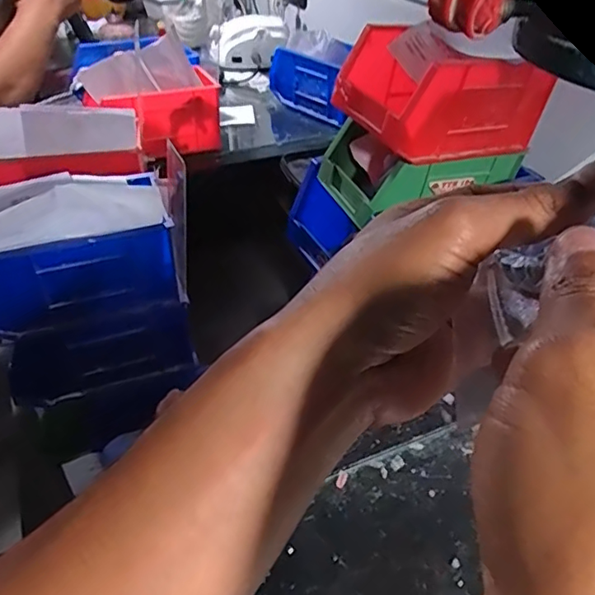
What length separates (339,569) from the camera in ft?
0.999

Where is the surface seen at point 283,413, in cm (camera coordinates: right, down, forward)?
(-0.5, 3.9, 19.1)

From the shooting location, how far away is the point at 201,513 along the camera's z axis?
7.29 inches

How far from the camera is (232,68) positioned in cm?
107.1

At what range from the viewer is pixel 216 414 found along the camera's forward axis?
19.3 centimetres

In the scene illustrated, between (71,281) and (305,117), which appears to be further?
(305,117)

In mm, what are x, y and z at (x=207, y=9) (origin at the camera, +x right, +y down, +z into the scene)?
(-205, -654, 1274)

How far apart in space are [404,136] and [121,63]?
0.484 meters

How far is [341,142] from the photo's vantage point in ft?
1.838

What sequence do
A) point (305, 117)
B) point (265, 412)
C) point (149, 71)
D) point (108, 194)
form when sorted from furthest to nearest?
point (305, 117) → point (149, 71) → point (108, 194) → point (265, 412)

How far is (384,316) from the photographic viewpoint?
193 millimetres

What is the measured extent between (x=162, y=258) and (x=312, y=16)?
85.1 cm

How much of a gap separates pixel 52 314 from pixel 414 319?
14.79 inches

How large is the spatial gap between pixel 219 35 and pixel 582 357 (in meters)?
1.188

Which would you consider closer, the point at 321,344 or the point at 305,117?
the point at 321,344

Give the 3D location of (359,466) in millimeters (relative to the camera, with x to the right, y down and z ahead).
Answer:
(39, 107, 354)

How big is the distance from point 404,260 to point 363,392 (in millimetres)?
49

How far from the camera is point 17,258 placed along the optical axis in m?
0.438

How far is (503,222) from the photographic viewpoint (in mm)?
194

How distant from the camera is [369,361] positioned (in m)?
0.196

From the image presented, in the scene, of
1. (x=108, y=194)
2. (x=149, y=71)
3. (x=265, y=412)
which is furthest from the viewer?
(x=149, y=71)

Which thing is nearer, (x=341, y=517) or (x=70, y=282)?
(x=341, y=517)

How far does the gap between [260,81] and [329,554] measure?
92.8cm
